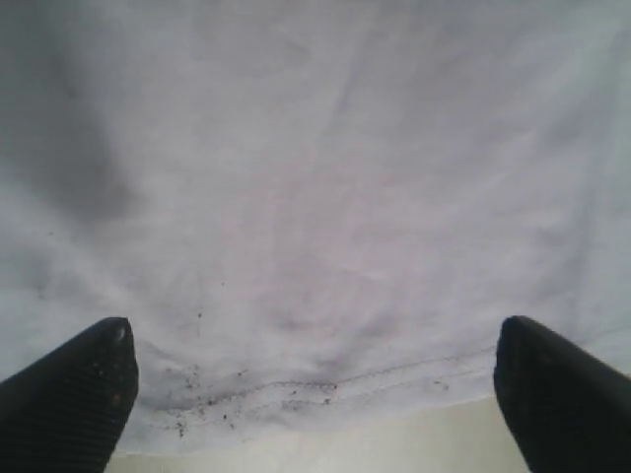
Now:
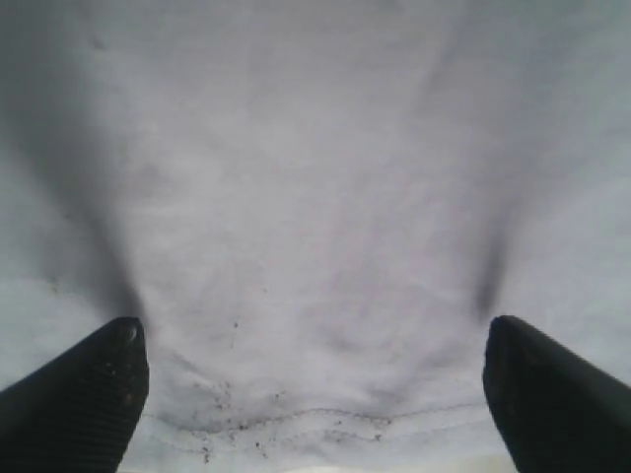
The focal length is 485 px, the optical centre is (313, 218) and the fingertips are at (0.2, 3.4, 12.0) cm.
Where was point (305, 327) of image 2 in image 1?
[259, 313]
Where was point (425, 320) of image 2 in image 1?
[357, 297]
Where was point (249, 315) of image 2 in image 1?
[211, 306]
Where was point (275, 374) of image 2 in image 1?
[237, 355]
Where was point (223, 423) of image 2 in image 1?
[194, 400]
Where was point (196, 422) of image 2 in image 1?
[171, 401]
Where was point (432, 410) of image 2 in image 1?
[371, 374]
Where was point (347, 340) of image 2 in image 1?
[294, 320]
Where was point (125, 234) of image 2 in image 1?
[102, 244]
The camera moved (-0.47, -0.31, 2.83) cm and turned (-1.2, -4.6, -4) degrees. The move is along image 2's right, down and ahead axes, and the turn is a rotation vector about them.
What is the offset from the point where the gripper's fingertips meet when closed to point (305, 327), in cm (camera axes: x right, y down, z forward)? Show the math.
In image 1: (259, 313)
Lens distortion: small
Corrected for the turn = (259, 313) rotated by (1.2, 4.6, 4) degrees = (292, 299)
Parallax in y = 299 - 327 = -28 px
Pixels from centre = 299 - 218 = 81 px
Depth = (focal length × move down - pixels from centre × move ahead) / parallax = (485 × (-0.31) - 81 × 2.83) / (-28) = (-150.35 - 229.23) / (-28) = -379.58 / (-28) = 13.6 cm
Right of the camera = (x - centre x) × depth / focal length = (305 - 313) × 13.6 / 485 = -0.2 cm
Down from the camera = (y - centre y) × depth / focal length = (327 - 218) × 13.6 / 485 = 3.1 cm
Offset = (right, down, depth) - fingertips = (-0.2, 3.1, 13.6) - (0.2, 3.4, 12.0) = (-0.4, -0.3, 1.6) cm
Between the fingers? no
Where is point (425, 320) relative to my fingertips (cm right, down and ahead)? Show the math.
In image 1: (357, 297)
Lens distortion: small
Corrected for the turn = (357, 297) rotated by (1.2, 4.6, 4) degrees = (391, 292)
Parallax in x = 391 - 425 = -34 px
Pixels from centre = 391 - 313 = 78 px
Depth = (focal length × move right - pixels from centre × move ahead) / parallax = (485 × (-0.47) - 78 × 2.83) / (-34) = (-227.95 - 220.74) / (-34) = -448.69 / (-34) = 13.2 cm
Right of the camera = (x - centre x) × depth / focal length = (425 - 313) × 13.2 / 485 = 3.0 cm
Down from the camera = (y - centre y) × depth / focal length = (320 - 218) × 13.2 / 485 = 2.8 cm
Offset = (right, down, depth) - fingertips = (3.0, 2.8, 13.2) - (0.2, 3.4, 12.0) = (2.8, -0.6, 1.2) cm
Between the fingers? maybe
